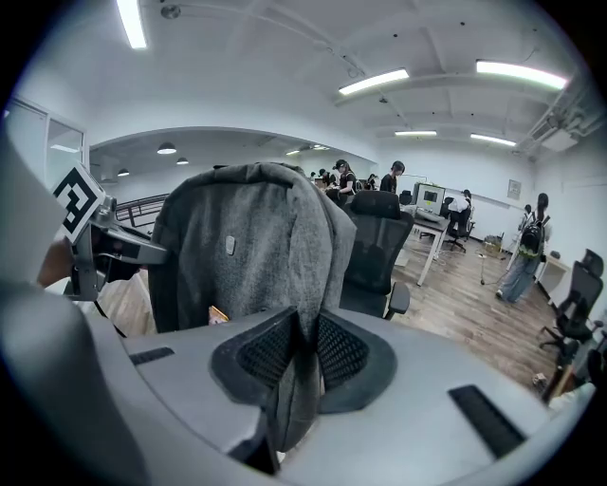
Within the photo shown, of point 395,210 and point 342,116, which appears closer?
point 395,210

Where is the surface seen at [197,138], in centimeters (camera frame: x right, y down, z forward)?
(-477.3, -454.4, 468.5)

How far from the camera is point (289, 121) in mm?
2849

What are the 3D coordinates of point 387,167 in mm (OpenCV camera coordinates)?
(3472, -3058, 5180)

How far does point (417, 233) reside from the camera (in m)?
3.574

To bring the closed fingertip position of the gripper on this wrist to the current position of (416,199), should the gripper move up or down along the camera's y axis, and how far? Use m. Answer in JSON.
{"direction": "up", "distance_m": 0.690}

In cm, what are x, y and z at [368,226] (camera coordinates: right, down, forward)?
(46.8, -10.1, 100.3)

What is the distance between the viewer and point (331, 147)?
3.896m

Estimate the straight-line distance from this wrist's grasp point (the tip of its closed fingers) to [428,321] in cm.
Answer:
176.1

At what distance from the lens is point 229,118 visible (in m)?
2.136

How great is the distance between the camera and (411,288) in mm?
1552

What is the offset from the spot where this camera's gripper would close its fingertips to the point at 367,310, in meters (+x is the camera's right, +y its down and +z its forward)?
(0.396, 0.388, 0.692)

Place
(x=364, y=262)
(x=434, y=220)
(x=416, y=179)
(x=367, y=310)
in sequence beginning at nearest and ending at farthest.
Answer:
(x=367, y=310)
(x=364, y=262)
(x=434, y=220)
(x=416, y=179)

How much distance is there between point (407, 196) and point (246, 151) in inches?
299.08

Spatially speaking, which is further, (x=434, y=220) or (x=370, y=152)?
(x=370, y=152)

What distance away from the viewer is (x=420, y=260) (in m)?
2.167

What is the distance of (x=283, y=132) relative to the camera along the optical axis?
2.886 m

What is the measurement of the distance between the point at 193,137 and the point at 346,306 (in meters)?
8.066

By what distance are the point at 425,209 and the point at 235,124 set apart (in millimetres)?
3740

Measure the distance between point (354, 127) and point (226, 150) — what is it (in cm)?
572.2

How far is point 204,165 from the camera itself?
5442mm

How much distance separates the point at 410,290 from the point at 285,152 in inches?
340.13

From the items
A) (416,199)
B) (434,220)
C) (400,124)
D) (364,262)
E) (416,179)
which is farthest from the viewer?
(416,179)

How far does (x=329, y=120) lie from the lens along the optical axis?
3.451 m

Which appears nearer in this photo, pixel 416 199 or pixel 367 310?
pixel 367 310

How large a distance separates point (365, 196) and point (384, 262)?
49.0 centimetres

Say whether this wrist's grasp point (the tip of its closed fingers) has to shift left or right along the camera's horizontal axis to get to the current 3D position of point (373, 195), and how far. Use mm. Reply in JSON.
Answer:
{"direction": "right", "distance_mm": 504}
